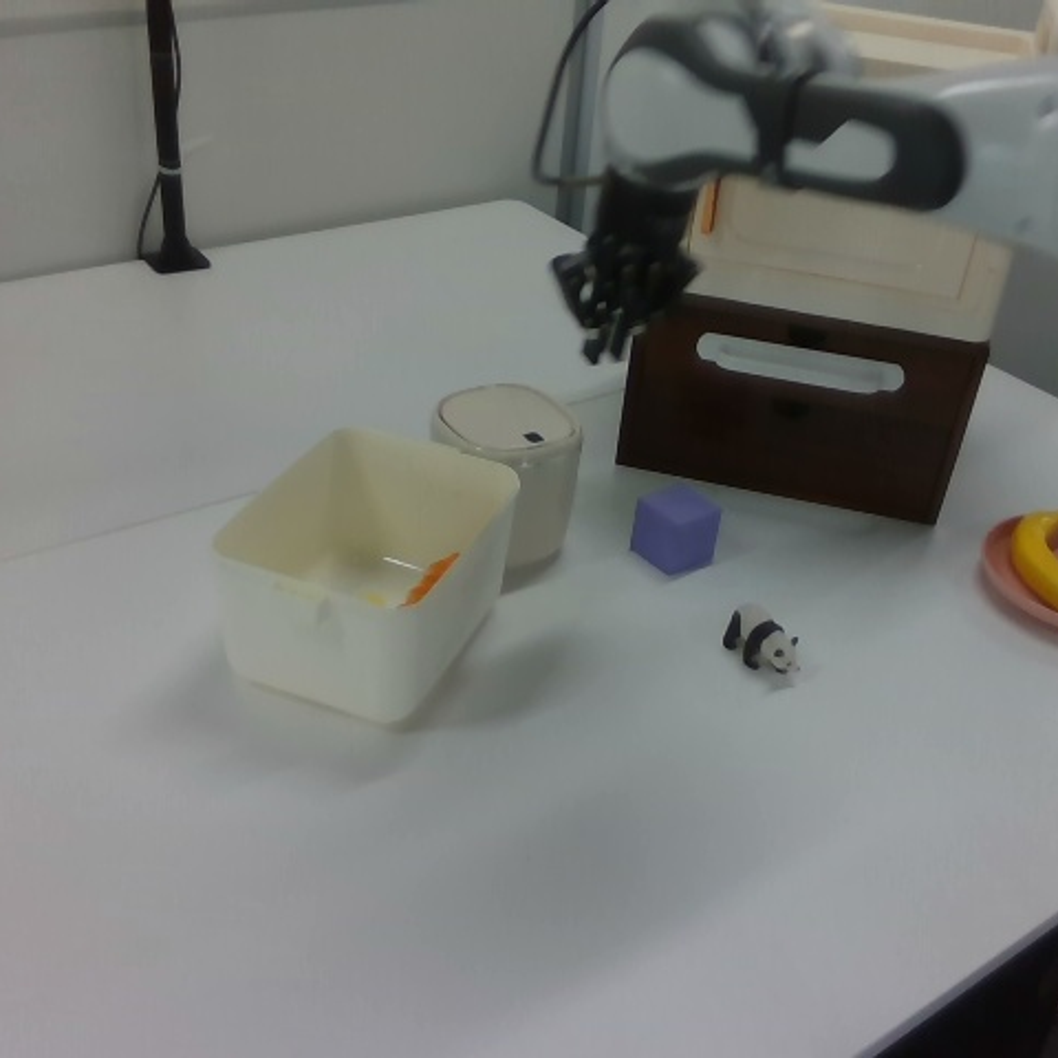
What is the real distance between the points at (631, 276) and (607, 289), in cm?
3.1
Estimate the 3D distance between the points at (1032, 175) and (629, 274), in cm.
40.4
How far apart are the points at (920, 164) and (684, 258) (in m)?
0.385
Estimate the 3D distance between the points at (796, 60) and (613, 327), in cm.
32.1
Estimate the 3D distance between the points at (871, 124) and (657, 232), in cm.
30.0
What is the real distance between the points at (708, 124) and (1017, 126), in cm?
18.3
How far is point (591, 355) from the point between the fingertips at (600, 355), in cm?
1.7
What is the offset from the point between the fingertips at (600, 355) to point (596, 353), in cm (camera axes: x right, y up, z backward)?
-0.4, -0.1, 1.9
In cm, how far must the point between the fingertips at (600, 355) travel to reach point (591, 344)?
2.5
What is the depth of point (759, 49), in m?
0.832
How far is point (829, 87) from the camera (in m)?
0.748
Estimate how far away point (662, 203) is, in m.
0.997
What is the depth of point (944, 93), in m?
0.713
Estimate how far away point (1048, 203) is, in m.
0.698
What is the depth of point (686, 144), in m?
0.816
